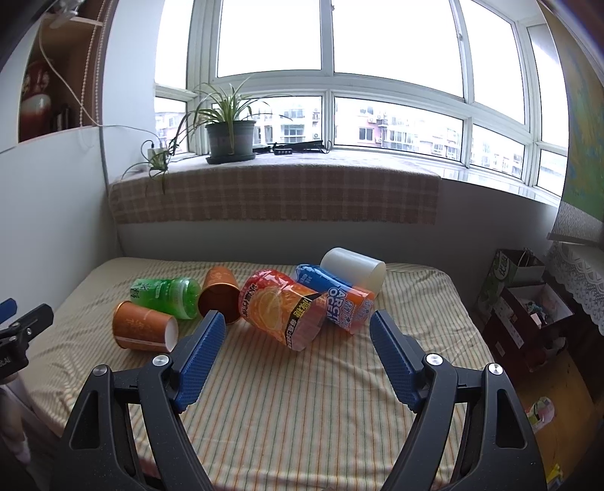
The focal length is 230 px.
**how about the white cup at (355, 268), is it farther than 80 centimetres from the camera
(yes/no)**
no

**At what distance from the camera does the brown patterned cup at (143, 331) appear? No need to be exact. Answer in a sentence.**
The brown patterned cup at (143, 331) lies at roughly 24 centimetres from the camera.

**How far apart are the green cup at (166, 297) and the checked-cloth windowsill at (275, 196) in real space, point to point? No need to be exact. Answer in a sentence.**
The green cup at (166, 297) and the checked-cloth windowsill at (275, 196) sit about 33 centimetres from each other.

